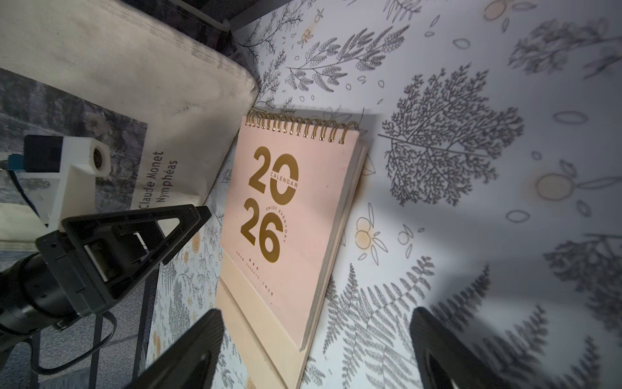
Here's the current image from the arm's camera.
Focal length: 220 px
The gold spiral at (273,122) closer than 10 cm to the fingertips?
[A] No [B] Yes
[A] No
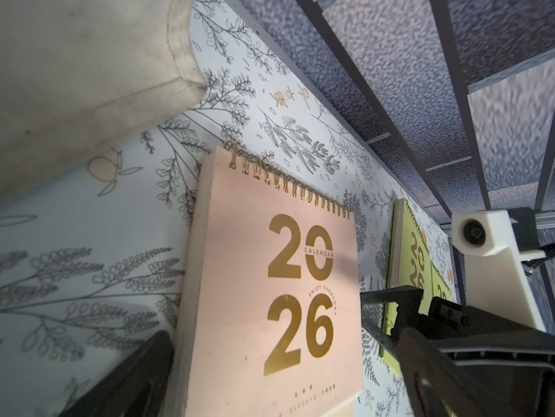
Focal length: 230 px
The peach-pink spiral-bound calendar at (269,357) closer than 2 cm to the fingertips?
[A] Yes [B] No
[B] No
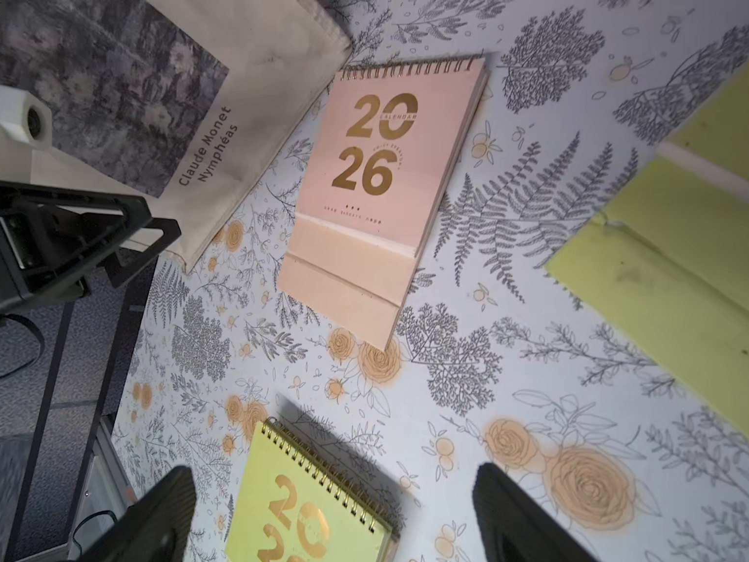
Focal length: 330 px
The peach calendar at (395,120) closer than 50 cm to the fingertips?
[A] Yes [B] No
[A] Yes
